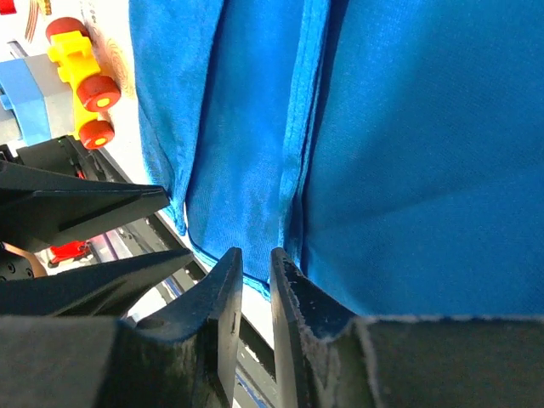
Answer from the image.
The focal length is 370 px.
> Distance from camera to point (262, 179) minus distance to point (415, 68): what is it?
The gap is 5.5 centimeters.
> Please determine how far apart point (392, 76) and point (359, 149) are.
That's roughly 2.1 centimeters.
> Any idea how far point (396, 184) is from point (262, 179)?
Close to 5.4 centimeters.
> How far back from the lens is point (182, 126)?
Roughly 15.8 centimeters from the viewpoint.
